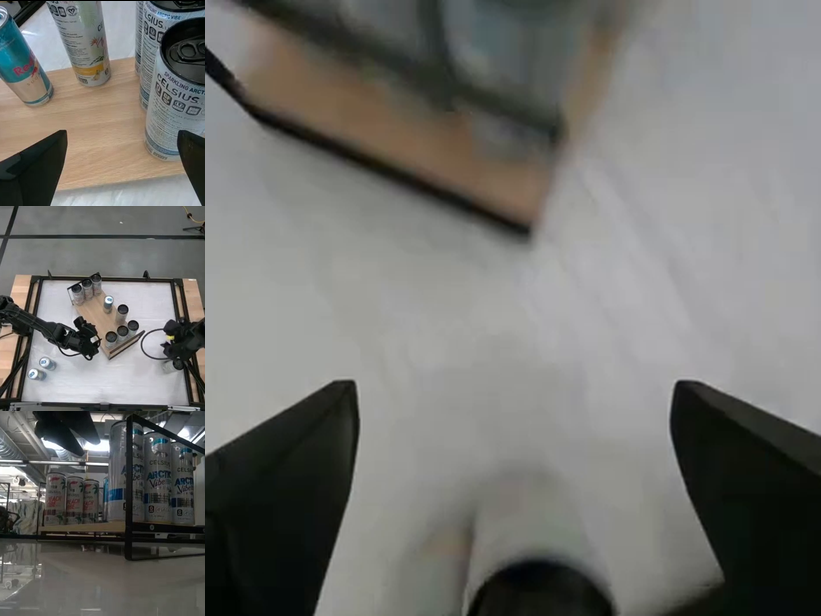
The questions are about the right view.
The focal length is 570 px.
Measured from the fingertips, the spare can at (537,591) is thirteen centimetres away.
